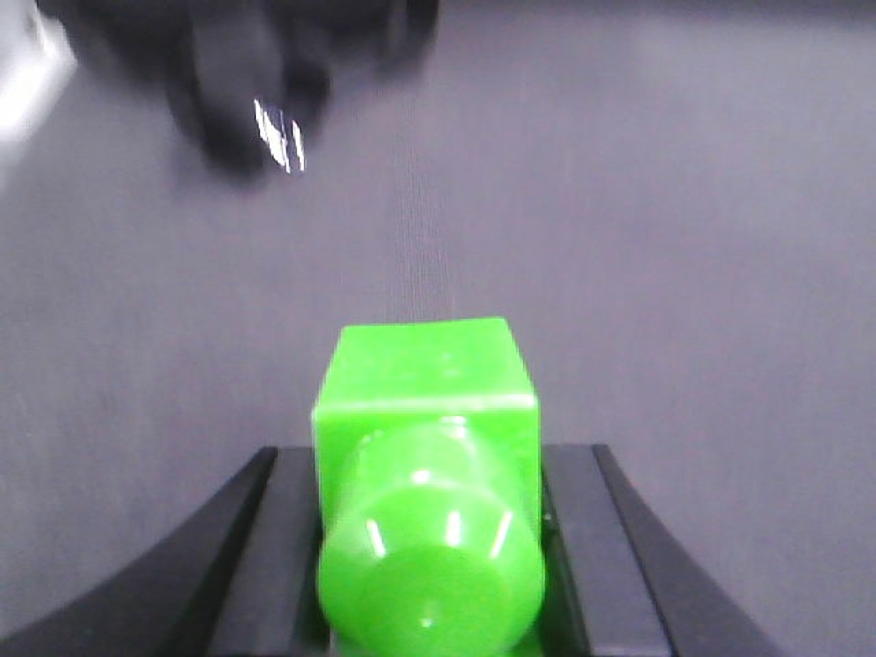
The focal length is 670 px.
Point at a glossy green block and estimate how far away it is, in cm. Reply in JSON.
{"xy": [427, 409], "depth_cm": 9.5}
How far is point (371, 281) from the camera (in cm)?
45.4
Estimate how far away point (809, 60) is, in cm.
70.1
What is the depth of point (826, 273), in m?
0.49
